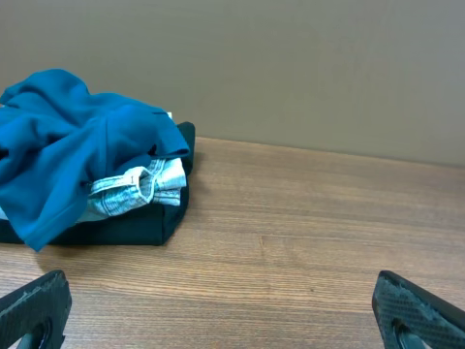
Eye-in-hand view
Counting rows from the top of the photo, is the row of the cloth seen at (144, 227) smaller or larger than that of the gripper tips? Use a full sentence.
The row number is smaller for the cloth seen at (144, 227).
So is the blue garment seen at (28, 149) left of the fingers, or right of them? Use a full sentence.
In this image, the blue garment seen at (28, 149) sits on the gripper's left.
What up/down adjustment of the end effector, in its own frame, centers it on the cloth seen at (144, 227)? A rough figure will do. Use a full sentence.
The up/down offset of the cloth seen at (144, 227) from the tool axis, in gripper coordinates, is 12 centimetres down.
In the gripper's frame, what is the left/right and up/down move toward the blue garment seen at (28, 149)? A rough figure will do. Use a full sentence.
In the gripper's frame, pointing the fingers straight at the blue garment seen at (28, 149) calls for a shift of 18 centimetres left and 3 centimetres down.
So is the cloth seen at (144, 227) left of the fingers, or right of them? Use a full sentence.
In this image, the cloth seen at (144, 227) sits on the gripper's left.
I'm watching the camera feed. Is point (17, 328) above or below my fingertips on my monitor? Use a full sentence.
In the frame, point (17, 328) is below the fingertips.
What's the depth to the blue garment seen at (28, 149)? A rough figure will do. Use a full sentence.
Along the camera's viewing axis, the blue garment seen at (28, 149) is 29 centimetres out.
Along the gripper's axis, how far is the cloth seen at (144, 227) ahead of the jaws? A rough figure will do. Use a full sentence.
Depth-wise, along the approach, the cloth seen at (144, 227) lies in front of the fingers by 21 centimetres.
